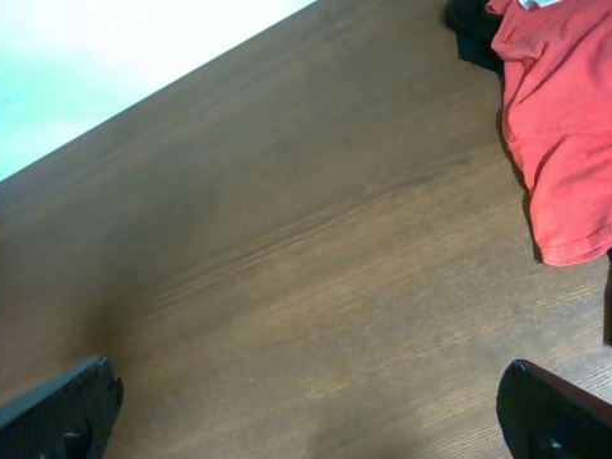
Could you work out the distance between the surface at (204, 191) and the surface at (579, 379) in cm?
About 49.8 cm.

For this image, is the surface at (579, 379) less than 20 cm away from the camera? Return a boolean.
False

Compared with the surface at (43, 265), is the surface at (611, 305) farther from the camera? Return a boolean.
False

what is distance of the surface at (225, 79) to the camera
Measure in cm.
About 70.1 cm.

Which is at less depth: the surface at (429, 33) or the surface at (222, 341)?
The surface at (222, 341).

